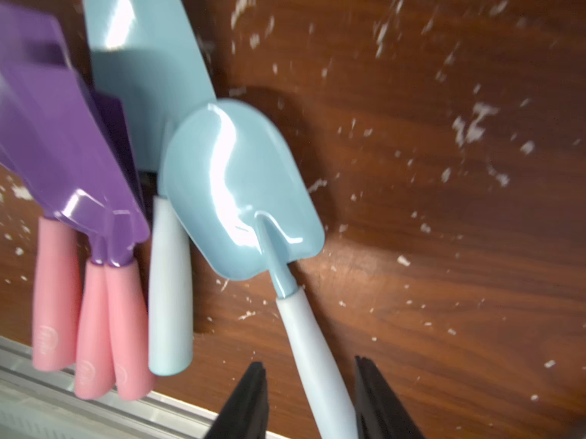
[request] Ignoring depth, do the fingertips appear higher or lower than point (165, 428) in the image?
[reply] Higher
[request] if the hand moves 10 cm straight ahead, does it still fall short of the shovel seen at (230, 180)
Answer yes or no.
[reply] No
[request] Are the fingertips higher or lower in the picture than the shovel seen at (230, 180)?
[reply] Lower
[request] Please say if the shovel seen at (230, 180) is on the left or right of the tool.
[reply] Left
